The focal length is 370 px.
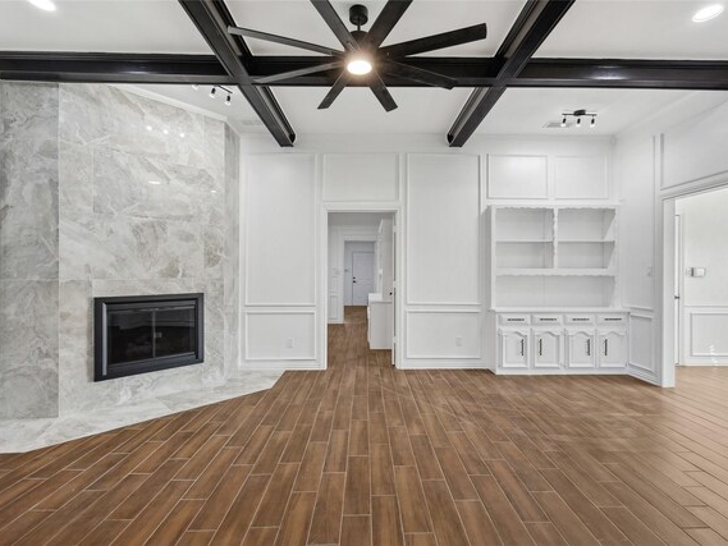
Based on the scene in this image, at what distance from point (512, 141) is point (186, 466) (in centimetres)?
512

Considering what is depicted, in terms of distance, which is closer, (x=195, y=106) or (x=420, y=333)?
(x=195, y=106)

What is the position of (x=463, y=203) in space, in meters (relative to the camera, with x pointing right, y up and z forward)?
(1.37, 0.95, 5.09)

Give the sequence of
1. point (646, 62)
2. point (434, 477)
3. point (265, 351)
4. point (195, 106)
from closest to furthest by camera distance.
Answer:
point (434, 477)
point (646, 62)
point (195, 106)
point (265, 351)

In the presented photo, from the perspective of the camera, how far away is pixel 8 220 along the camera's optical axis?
3.39m

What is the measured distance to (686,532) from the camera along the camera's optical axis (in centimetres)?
185

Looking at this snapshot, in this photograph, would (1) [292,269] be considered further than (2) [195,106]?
Yes

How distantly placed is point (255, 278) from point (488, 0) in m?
3.93

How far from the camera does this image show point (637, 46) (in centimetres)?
302

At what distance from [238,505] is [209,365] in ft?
8.32

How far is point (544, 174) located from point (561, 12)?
9.61 ft

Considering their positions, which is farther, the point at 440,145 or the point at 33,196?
the point at 440,145

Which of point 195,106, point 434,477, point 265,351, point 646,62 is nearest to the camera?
point 434,477

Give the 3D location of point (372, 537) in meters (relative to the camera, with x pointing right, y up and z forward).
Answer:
(0.05, -1.31, 1.85)

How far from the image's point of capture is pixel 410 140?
504 centimetres

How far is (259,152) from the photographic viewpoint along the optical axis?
5.06 meters

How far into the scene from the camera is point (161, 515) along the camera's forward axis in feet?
6.72

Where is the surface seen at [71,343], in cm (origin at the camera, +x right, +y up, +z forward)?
(-268, -64, 349)

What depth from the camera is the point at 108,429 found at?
3.18 metres

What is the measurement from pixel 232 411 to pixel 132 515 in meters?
1.51

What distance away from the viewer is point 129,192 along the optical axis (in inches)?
151

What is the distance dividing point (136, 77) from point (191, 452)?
3148 millimetres

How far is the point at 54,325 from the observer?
11.3 ft
